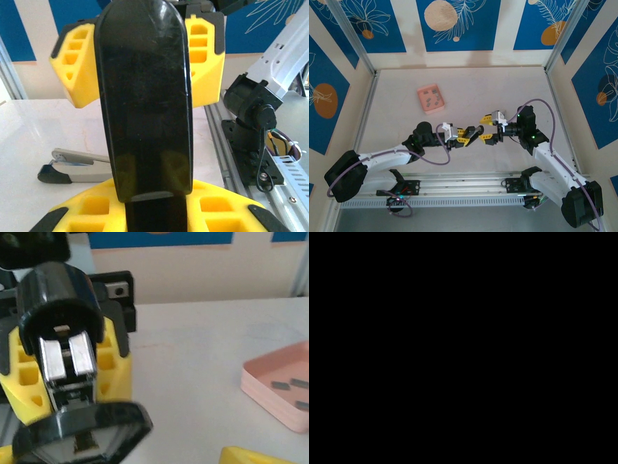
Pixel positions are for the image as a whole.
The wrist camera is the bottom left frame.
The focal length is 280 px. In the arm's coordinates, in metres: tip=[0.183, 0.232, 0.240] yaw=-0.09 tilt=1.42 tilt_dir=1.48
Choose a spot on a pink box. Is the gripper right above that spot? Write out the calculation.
Pink box: pixel (270, 403)
Spot straight below the gripper: (125, 458)
Offset right in the image ≈ 0.215 m
Offset up in the image ≈ 0.234 m
Image right, in the arm's axes = (cos(yaw), sin(yaw)) = (cos(-0.09), sin(-0.09)) = (0.996, -0.090)
Image up, in the arm's axes = (-sin(yaw), cos(yaw)) = (0.090, 0.996)
Move = offset right * image right + offset up * image up = 0.215 * (0.996, -0.090) + 0.234 * (0.090, 0.996) = (0.235, 0.214) m
New position = tip + move = (0.183, 0.232) + (0.235, 0.214) = (0.418, 0.446) m
Distance to move = sqrt(0.235^2 + 0.214^2) = 0.318 m
Lined up (within 0.02 m)? 0.318 >= 0.02, so no
